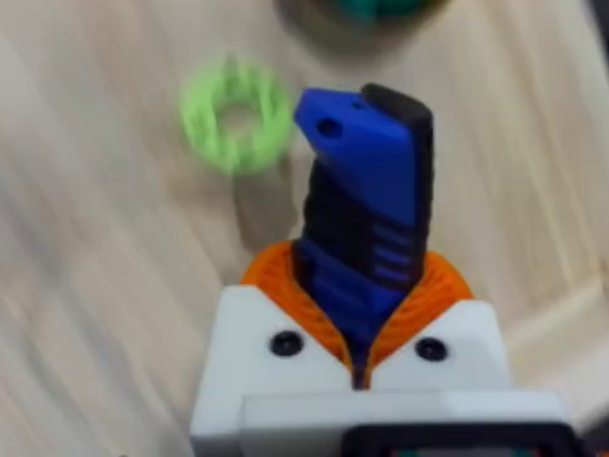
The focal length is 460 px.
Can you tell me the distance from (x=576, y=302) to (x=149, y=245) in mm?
440

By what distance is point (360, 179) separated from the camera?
0.15 metres

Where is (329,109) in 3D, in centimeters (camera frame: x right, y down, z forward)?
(0.8, -3.9, 15.1)

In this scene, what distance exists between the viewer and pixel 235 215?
1.321 ft

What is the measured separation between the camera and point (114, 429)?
16.03 inches

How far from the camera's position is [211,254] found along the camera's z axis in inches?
15.84

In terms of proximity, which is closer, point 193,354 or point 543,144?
point 193,354

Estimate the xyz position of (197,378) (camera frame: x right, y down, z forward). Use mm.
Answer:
(-92, 130, 415)

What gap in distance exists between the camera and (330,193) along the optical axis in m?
0.16

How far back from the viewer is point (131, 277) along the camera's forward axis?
392mm

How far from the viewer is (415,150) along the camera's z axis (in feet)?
0.49

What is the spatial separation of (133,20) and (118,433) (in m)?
0.34

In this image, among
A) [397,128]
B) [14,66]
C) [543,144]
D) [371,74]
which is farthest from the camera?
[543,144]

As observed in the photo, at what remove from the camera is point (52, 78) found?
0.37 m

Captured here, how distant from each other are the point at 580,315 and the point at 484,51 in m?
0.30

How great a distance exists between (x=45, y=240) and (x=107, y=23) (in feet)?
0.57

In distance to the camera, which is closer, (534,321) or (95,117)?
(95,117)

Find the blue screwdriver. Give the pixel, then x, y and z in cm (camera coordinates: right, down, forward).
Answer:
[367,202], at (2.1, -0.9, 15.5)
